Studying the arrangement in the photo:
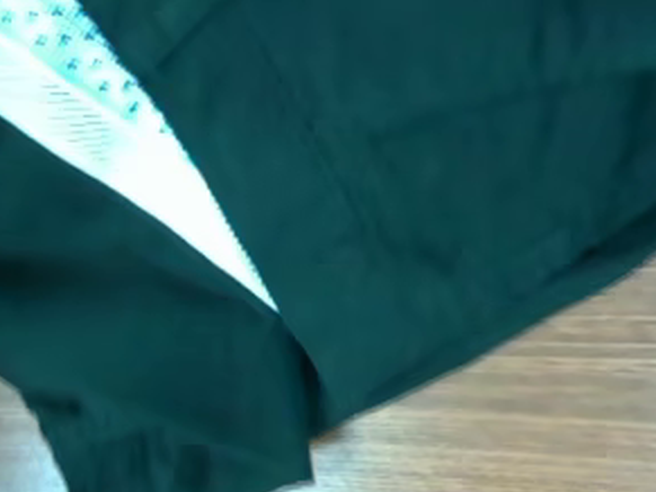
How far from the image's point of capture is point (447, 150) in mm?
223

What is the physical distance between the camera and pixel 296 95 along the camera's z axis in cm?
22.9

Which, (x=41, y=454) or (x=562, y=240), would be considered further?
(x=41, y=454)

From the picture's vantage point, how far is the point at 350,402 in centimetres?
24.5

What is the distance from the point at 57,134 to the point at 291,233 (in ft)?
0.280

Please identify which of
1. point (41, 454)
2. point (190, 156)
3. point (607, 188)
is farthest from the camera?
point (41, 454)

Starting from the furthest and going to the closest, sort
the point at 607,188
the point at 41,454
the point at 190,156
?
the point at 41,454 → the point at 190,156 → the point at 607,188

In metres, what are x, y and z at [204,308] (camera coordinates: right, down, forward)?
(-0.042, 0.021, 0.248)

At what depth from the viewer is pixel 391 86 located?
0.726ft

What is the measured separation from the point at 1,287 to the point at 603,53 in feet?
0.685

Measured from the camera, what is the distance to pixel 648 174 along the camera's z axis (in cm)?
21.2

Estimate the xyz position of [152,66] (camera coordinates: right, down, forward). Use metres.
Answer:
(-0.057, -0.057, 0.235)

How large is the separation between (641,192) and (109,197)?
0.543 ft

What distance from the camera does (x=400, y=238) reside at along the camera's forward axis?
23.0cm

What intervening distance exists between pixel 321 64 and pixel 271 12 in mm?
22

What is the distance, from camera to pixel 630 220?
21.5 cm

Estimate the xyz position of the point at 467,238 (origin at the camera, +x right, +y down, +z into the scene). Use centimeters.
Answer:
(4.3, -0.2, 22.6)

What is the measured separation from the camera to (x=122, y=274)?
0.819 feet

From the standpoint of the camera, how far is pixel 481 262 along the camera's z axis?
227 millimetres

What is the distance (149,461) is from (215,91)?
0.131m

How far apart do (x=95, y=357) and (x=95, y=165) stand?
6.7cm

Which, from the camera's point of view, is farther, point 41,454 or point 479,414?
point 41,454

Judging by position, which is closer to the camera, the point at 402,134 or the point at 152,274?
the point at 402,134
